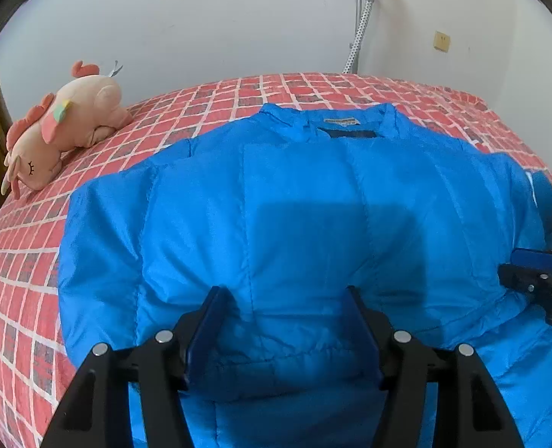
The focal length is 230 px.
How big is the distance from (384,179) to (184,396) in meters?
0.167

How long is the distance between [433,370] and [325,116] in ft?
0.924

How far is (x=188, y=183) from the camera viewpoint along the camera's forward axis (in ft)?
0.466

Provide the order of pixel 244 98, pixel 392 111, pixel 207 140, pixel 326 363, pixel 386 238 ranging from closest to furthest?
pixel 326 363
pixel 386 238
pixel 207 140
pixel 392 111
pixel 244 98

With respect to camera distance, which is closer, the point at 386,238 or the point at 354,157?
the point at 386,238

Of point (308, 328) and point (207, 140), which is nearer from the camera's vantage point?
point (308, 328)

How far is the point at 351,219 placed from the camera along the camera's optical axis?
0.409 feet

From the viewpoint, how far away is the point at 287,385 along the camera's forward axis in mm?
87

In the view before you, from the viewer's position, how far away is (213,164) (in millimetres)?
149

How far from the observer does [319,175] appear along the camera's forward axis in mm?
139

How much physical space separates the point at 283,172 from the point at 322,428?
0.463ft

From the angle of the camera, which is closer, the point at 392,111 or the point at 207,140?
the point at 207,140

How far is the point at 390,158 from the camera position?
0.471 feet

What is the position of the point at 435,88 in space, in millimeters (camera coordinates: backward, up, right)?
(-456, 388, 438)

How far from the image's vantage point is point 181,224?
128 mm

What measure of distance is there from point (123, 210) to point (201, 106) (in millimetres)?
310

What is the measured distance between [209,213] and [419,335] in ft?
0.429

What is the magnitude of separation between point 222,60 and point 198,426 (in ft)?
3.250

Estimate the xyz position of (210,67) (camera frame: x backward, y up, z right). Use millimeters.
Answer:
(-740, 615, -260)

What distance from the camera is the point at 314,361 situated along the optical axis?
0.091 meters

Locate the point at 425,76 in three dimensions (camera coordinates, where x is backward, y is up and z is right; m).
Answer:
(-0.744, 0.692, 0.670)

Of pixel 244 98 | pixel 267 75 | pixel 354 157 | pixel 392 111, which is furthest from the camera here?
pixel 267 75

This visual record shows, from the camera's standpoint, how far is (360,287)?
0.108 metres
